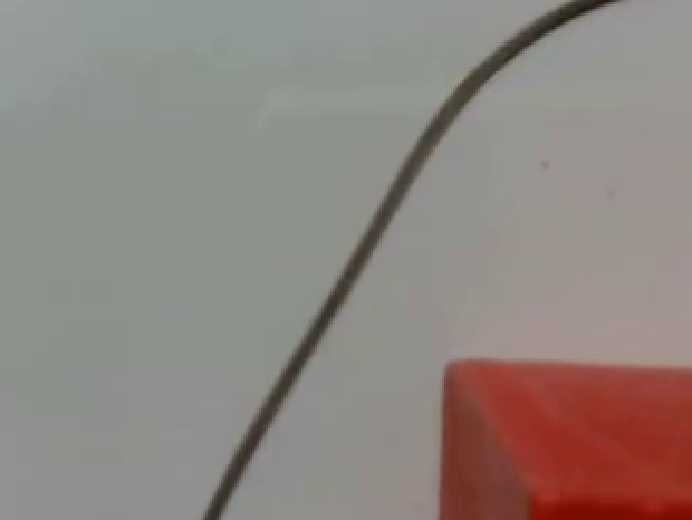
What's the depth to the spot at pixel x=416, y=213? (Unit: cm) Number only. 13.0
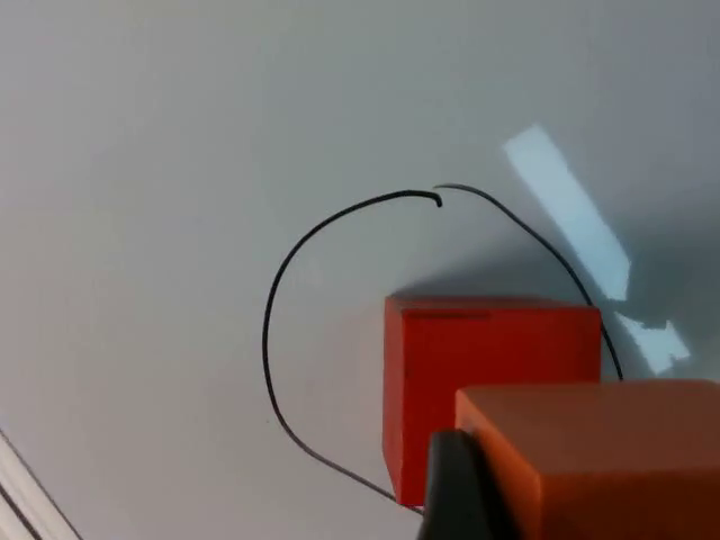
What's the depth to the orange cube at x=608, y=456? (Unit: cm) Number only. 9.5
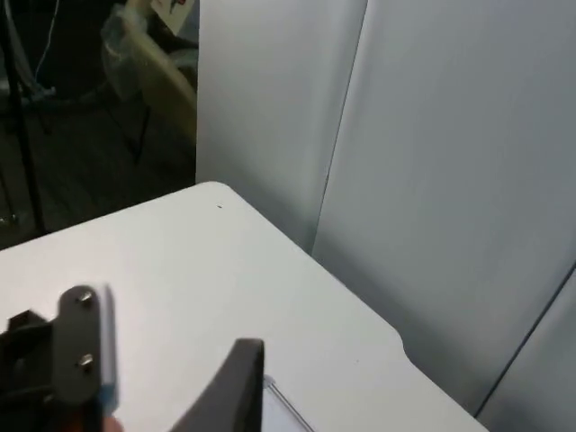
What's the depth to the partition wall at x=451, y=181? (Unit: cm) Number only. 72.6
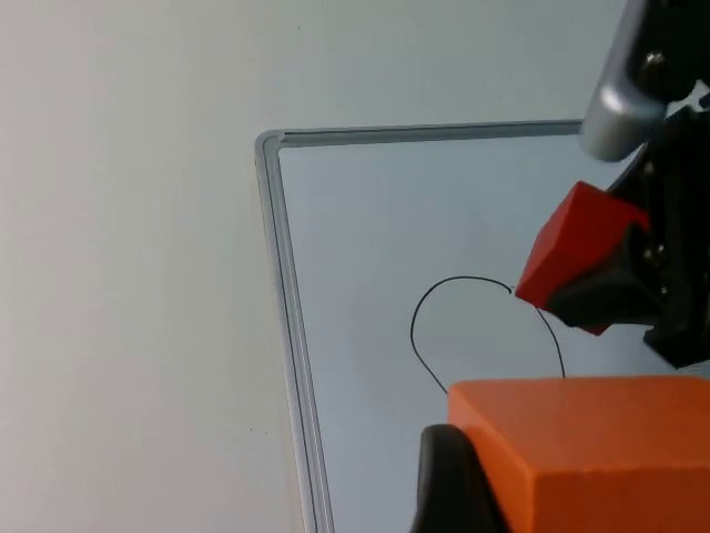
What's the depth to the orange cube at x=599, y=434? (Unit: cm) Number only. 10.4
